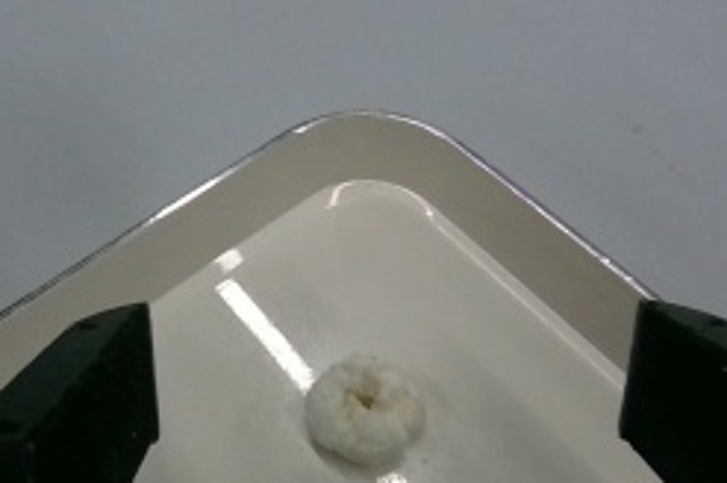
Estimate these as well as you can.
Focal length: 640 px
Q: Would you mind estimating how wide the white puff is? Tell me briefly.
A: In reality, the white puff is 2 cm wide.
